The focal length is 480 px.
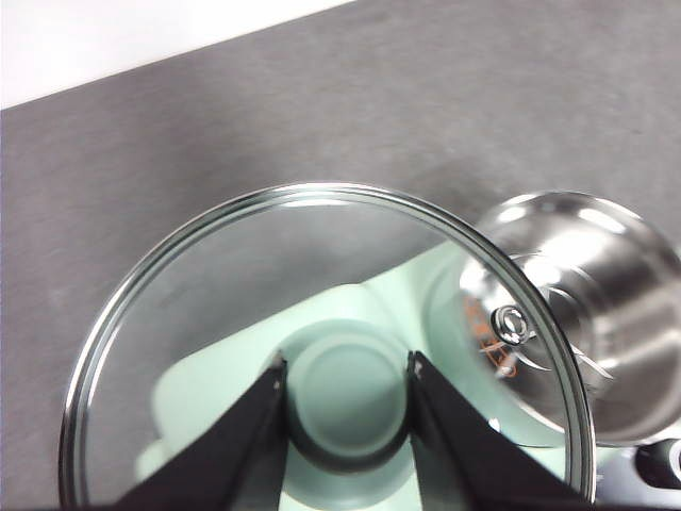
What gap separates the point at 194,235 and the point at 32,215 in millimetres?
345

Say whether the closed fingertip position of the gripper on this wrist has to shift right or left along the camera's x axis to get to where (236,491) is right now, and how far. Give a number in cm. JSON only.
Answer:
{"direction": "left", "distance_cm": 1.9}

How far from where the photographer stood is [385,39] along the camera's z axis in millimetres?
541

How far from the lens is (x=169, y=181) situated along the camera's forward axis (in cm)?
45.0

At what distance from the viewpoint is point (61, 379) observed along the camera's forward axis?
0.38 meters

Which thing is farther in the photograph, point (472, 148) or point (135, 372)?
point (472, 148)

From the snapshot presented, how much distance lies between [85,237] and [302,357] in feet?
1.25

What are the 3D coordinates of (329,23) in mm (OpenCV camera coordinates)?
(-22, -260, 544)

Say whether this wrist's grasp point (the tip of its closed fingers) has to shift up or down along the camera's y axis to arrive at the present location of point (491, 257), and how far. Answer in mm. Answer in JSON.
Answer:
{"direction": "up", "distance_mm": 29}

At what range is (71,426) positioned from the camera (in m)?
0.14

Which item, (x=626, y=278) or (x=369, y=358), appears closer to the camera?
(x=369, y=358)

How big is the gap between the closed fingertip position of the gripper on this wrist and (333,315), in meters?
0.21

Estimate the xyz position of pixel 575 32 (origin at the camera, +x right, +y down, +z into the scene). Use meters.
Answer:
(0.269, -0.266, 0.577)

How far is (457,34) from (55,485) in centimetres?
57.6

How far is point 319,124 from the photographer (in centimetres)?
49.0

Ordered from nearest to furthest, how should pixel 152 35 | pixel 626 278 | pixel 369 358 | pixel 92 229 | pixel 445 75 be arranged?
pixel 369 358 → pixel 626 278 → pixel 92 229 → pixel 152 35 → pixel 445 75

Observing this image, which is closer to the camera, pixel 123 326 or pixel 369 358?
pixel 369 358

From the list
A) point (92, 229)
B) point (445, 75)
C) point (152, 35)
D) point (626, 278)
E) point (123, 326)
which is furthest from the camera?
point (445, 75)

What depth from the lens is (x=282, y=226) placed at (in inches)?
17.45

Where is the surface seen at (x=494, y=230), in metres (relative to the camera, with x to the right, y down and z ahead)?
(0.093, -0.016, 0.310)

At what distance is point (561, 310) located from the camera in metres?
0.37

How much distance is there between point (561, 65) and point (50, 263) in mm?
561

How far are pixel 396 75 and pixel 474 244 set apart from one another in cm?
40.3

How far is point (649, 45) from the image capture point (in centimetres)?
58.5

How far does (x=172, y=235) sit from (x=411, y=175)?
0.35 m

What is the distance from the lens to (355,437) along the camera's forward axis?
0.335 ft

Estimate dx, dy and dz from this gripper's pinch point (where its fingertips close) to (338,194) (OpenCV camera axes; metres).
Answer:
(-0.004, -0.052, 0.050)
